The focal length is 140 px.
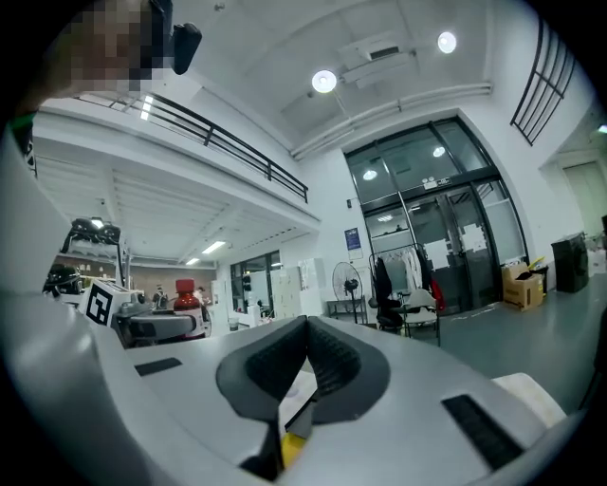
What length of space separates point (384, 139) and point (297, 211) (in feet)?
11.32

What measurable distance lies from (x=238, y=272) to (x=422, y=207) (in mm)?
6897

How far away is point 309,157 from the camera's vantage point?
167.12 inches

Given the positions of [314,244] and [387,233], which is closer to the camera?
[387,233]

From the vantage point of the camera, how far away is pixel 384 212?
3.17m

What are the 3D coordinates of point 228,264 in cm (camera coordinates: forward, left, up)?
(631.1, 380.9, -93.4)

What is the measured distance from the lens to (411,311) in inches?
90.20

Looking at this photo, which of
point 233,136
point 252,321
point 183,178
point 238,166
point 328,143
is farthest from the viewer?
point 252,321

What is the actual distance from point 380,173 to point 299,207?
96.45 inches

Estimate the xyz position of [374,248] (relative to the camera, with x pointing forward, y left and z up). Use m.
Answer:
(3.198, -1.572, -0.079)

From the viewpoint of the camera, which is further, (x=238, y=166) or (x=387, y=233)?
(x=387, y=233)

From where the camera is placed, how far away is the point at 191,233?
10.804 ft

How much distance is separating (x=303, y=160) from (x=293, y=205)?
256.2 cm

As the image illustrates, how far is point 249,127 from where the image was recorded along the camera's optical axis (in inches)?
110.92

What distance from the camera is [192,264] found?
5.59 m

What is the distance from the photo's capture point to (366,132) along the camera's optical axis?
3.28 metres

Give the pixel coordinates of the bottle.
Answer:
[186, 296]

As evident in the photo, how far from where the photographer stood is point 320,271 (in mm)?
3322
